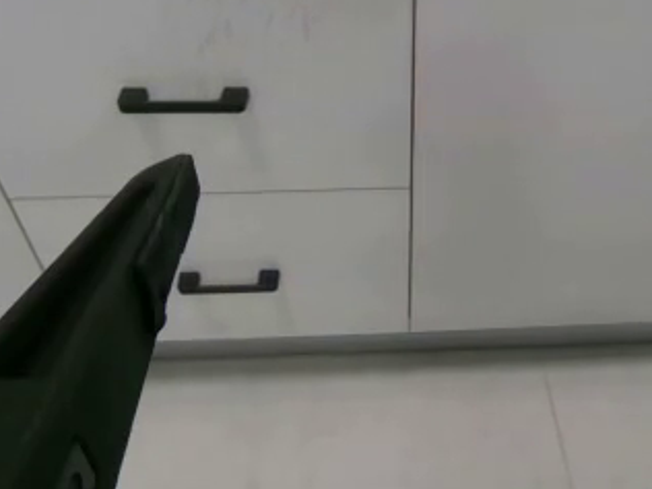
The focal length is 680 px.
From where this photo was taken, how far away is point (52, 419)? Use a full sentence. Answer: Judging by eye, point (52, 419) is 3.1 inches from the camera.
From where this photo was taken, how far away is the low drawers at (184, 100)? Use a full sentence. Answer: Judging by eye, the low drawers at (184, 100) are 21.3 inches from the camera.
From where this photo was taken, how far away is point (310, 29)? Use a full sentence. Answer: Judging by eye, point (310, 29) is 20.2 inches from the camera.
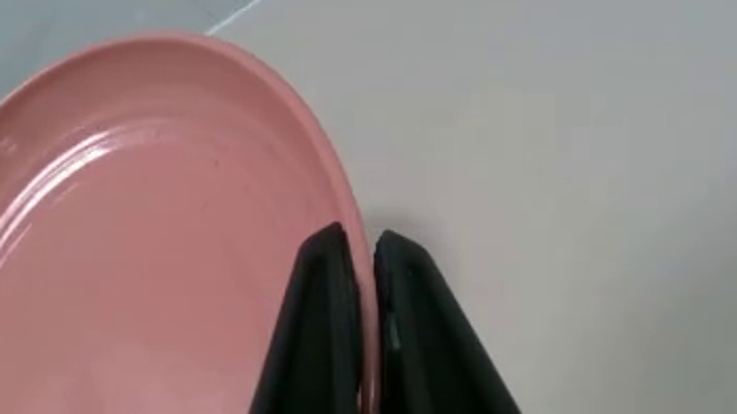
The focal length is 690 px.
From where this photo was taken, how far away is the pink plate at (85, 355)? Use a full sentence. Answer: Judging by eye, the pink plate at (85, 355) is 6.1 inches from the camera.
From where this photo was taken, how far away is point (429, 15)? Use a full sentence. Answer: Judging by eye, point (429, 15) is 20.6 inches from the camera.
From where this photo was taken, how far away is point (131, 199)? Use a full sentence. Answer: Judging by eye, point (131, 199) is 6.4 inches from the camera.
